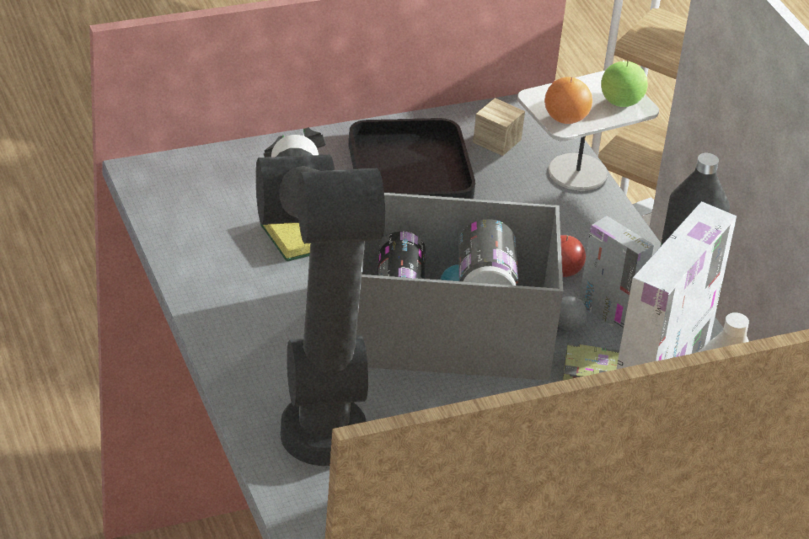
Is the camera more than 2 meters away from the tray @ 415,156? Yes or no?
Yes

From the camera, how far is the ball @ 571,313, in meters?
3.15 meters

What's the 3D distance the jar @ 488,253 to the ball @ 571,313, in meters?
0.19 meters

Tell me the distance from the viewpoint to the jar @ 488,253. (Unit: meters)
3.05 meters

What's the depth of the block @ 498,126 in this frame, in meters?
3.49 meters

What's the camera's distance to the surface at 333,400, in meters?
2.87 meters

